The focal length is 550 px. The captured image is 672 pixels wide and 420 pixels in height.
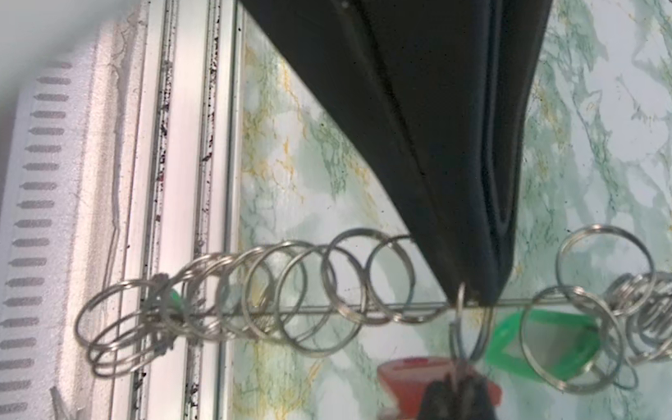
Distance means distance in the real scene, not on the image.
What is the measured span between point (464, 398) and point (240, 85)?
0.37 meters

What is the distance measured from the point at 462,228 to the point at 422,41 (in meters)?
0.04

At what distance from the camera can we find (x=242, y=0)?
0.288 ft

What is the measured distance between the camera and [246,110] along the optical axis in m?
0.43

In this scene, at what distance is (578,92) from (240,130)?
31.1 centimetres

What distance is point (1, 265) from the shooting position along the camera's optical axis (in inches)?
15.51

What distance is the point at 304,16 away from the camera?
84 mm

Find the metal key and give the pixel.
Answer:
(393,417)

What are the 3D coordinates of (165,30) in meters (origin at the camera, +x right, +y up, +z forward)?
(-0.123, 0.127, 0.426)

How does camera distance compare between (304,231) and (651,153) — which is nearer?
(304,231)

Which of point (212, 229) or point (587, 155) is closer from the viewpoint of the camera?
point (212, 229)

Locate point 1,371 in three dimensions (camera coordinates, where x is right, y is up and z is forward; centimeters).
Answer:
(-18.6, -8.0, 38.9)

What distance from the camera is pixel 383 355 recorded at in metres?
0.43

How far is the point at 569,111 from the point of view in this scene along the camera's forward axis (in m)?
0.49

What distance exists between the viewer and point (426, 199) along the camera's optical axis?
3.93 inches

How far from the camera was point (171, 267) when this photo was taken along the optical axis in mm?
412

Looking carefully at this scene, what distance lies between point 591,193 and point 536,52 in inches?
16.60

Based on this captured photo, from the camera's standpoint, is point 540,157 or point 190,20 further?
point 540,157
